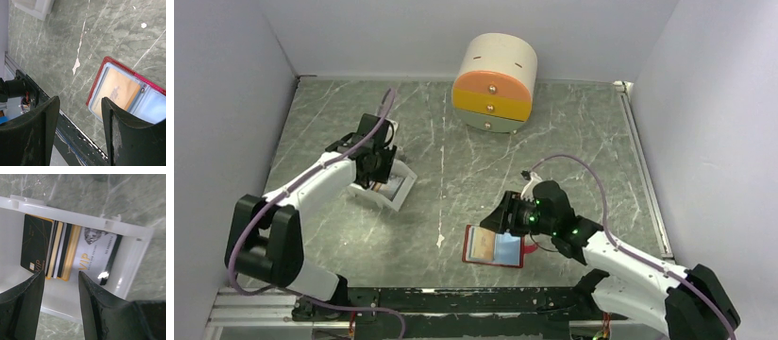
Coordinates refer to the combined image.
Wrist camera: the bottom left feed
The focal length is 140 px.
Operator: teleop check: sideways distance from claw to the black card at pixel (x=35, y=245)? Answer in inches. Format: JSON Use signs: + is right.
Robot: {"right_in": -1.9}
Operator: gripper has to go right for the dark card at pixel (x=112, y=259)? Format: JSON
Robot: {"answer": true}
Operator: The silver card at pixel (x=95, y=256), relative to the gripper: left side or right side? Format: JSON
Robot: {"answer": "right"}
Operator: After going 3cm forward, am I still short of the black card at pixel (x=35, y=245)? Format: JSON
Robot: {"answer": true}
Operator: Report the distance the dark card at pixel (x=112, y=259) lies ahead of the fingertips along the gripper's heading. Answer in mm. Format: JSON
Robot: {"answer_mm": 41}
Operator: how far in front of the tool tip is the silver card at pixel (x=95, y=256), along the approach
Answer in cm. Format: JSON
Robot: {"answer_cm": 4.3}
